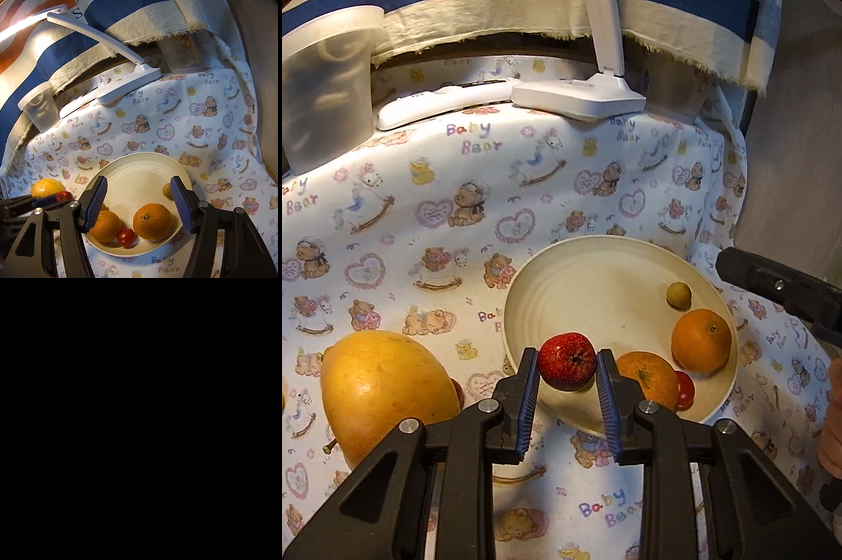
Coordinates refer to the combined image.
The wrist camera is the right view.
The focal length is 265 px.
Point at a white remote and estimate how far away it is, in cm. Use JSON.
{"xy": [445, 101], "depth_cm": 15.6}
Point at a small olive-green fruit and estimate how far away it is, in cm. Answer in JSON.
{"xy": [679, 295], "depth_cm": 22.5}
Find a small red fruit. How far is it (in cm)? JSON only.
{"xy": [567, 362], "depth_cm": 10.7}
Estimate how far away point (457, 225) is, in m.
0.187
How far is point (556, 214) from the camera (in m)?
0.231
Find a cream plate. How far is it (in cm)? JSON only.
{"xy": [587, 283], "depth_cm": 23.9}
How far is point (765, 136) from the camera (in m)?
0.240
